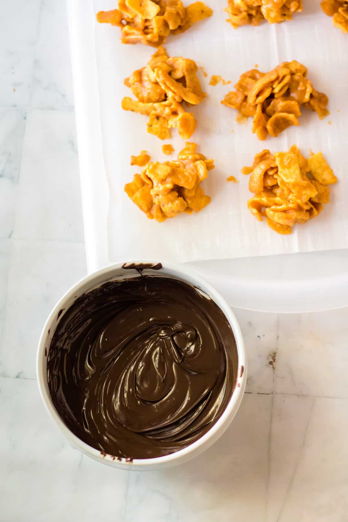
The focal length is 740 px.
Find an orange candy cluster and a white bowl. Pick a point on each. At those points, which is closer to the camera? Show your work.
Orange candy cluster: at (275, 97), depth ~ 55.4 cm
White bowl: at (186, 450), depth ~ 43.1 cm
Comparison: 43.1 < 55.4
Closer to the camera: white bowl
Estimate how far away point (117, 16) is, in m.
0.559
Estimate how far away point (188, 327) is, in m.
0.477
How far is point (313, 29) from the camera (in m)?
0.567
